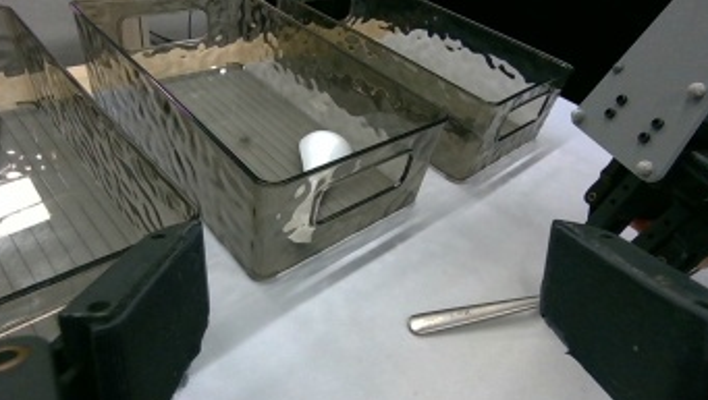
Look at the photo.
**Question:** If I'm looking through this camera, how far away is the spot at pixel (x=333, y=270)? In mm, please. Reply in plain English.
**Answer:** In this image, the depth of the spot at pixel (x=333, y=270) is roughly 285 millimetres.

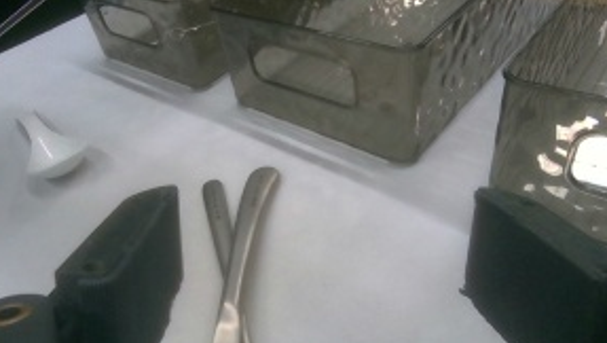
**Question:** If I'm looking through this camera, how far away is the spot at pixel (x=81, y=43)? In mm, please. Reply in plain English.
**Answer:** In this image, the depth of the spot at pixel (x=81, y=43) is roughly 480 millimetres.

